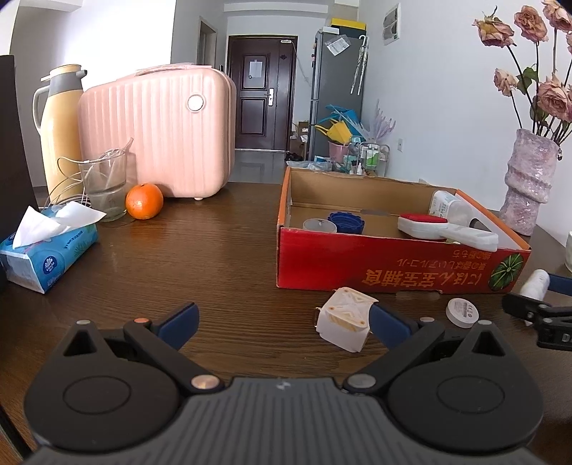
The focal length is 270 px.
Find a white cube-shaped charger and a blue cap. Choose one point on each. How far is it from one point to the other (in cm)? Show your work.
White cube-shaped charger: pixel (345, 322), depth ≈ 19.4 cm
Blue cap: pixel (345, 222), depth ≈ 37.1 cm
Difference in the image plane ≈ 9.5 cm
Depth difference = 37.1 − 19.4 = 17.7 cm
Straight-line distance = √(difference in the image plane² + depth difference²) = √(9.5² + 17.7²) = 20.1 cm
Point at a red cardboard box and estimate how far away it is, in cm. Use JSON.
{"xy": [393, 264], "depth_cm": 24.6}
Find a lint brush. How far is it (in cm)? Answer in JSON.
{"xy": [446, 229], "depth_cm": 27.1}
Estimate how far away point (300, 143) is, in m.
3.943
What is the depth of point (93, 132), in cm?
37.0
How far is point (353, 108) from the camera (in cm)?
264.8
